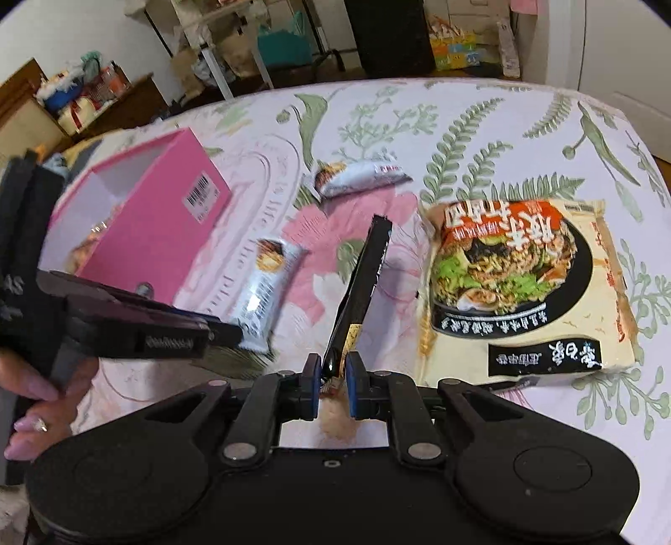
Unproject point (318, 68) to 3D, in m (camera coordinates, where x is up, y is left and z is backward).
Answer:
(1.140, 0.068, -1.304)

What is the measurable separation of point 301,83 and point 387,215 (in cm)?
142.8

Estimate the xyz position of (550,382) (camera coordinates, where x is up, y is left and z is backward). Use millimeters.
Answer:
(-61, -146, -165)

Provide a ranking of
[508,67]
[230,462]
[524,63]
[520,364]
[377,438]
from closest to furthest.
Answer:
1. [230,462]
2. [520,364]
3. [377,438]
4. [524,63]
5. [508,67]

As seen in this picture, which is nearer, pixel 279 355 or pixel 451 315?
pixel 451 315

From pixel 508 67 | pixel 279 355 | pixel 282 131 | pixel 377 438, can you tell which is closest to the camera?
pixel 377 438

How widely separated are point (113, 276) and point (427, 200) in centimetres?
29.8

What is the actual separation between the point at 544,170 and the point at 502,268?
0.179 metres

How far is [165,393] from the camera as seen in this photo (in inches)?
9.80

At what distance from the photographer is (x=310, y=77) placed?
1.305m

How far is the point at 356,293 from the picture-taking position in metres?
0.162

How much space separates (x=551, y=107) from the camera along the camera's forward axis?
0.305 metres

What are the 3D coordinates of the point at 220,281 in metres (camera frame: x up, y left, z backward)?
(0.009, 0.108, -0.292)

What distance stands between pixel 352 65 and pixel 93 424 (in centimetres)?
194.0

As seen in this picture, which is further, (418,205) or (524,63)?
(524,63)

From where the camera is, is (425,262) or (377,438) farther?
(425,262)

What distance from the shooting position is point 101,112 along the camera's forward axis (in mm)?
911

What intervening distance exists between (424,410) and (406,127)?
36.5 centimetres

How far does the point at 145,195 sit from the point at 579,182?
43.6 cm

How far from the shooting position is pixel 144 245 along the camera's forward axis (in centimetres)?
26.1

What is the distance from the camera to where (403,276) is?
24.4cm

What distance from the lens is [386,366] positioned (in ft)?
0.696

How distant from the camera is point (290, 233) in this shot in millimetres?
300
